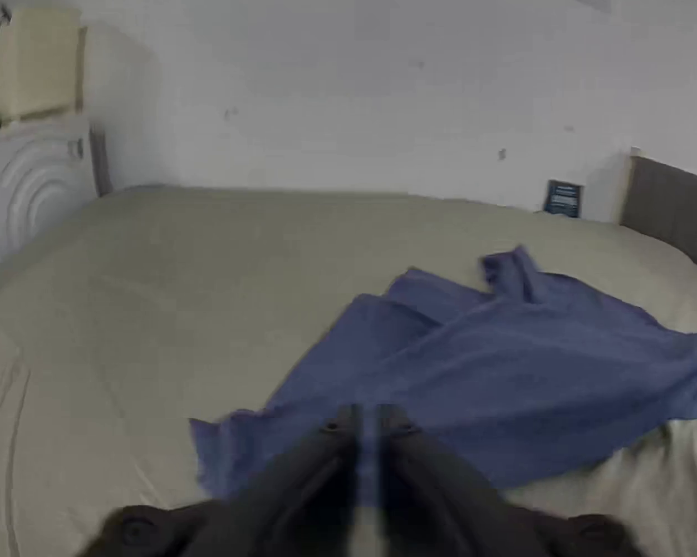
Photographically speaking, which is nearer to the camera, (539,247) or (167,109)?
(539,247)

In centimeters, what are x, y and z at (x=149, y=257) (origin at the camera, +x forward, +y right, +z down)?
(53.9, -38.8, -3.9)

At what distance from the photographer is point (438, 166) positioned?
1033mm

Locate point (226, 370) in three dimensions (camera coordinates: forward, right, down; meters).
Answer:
(0.307, -0.129, 0.095)

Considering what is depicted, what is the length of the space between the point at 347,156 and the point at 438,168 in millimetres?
323

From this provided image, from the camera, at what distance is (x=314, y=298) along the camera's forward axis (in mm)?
436

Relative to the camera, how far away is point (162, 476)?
0.19 metres

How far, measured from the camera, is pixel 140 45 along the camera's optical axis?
85.0 centimetres

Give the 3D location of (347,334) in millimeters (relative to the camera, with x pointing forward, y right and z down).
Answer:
(322, -2, 58)

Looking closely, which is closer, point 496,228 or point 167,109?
point 496,228

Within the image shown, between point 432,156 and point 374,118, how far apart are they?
0.24 meters

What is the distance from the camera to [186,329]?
0.36m

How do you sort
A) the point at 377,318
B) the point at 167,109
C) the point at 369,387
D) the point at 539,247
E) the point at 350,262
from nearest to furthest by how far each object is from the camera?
the point at 369,387 → the point at 377,318 → the point at 350,262 → the point at 539,247 → the point at 167,109

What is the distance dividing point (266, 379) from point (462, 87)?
1.07 metres

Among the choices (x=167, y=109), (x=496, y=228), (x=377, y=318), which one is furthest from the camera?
(x=167, y=109)

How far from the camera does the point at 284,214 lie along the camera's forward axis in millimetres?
816

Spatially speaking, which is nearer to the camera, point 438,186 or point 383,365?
point 383,365

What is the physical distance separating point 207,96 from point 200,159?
0.24 metres

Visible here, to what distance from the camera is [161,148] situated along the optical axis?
1.05m

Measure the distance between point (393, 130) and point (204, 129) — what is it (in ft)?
2.27

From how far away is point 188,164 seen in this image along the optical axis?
1078mm

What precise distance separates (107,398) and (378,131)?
1.03m

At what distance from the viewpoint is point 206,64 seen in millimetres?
903
